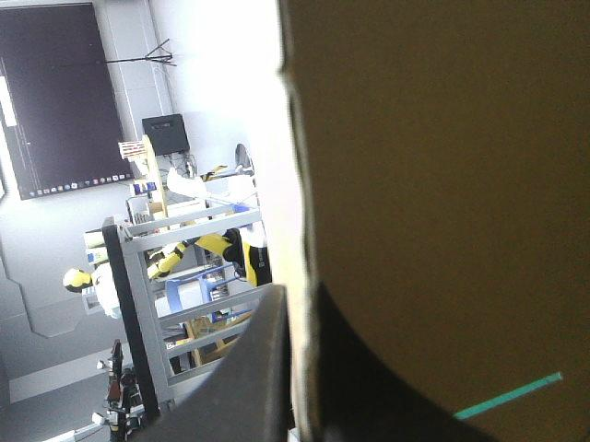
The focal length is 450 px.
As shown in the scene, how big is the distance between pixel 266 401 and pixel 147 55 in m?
5.570

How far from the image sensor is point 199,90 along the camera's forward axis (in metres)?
4.728

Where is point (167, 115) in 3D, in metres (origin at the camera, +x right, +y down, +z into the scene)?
(-1.406, -0.945, 5.206)

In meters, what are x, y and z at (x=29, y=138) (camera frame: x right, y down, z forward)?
(-2.668, -0.613, 4.710)

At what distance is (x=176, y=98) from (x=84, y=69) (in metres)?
0.981

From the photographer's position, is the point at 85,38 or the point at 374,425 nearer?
the point at 374,425

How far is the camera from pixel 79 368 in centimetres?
496.0

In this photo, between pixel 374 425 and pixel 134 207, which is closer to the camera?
pixel 374 425

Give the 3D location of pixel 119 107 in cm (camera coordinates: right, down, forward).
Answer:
(-190.3, -101.4, 509.0)

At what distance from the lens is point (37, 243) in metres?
4.824

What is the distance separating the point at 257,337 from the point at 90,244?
345.6 cm

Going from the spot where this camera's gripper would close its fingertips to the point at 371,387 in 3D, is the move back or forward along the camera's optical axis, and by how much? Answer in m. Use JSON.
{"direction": "back", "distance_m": 0.049}

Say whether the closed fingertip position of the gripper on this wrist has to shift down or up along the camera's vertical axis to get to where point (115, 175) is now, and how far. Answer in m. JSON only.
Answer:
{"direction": "up", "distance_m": 0.287}

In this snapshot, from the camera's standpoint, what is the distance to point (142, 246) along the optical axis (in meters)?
1.816

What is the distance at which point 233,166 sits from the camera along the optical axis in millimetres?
4382

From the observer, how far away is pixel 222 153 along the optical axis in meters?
4.567

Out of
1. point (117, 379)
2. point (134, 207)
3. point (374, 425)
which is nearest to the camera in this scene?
point (374, 425)

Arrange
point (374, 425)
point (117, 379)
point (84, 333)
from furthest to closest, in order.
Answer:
point (84, 333) → point (117, 379) → point (374, 425)

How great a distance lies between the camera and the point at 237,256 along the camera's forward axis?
3656mm

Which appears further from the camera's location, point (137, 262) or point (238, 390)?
point (137, 262)

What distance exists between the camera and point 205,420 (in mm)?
63

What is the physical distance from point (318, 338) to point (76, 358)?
578.9cm

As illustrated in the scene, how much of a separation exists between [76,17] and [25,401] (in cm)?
399.9

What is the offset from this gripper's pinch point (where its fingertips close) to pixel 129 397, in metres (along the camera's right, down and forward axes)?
(-0.751, 0.896, 2.018)

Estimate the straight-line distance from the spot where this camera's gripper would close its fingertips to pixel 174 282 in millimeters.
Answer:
4312

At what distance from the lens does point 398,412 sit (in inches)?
2.51

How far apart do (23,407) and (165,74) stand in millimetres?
3811
